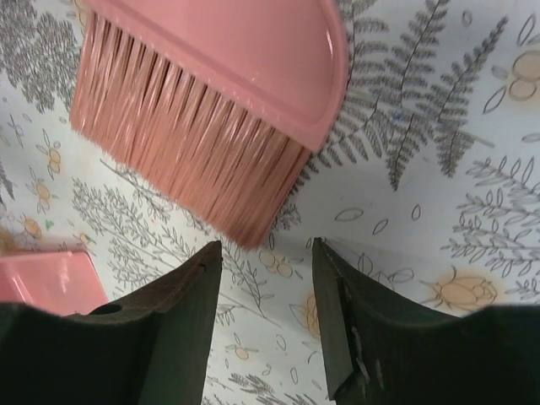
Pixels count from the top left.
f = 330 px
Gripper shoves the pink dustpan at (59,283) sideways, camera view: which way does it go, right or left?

left

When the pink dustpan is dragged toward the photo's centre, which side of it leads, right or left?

right

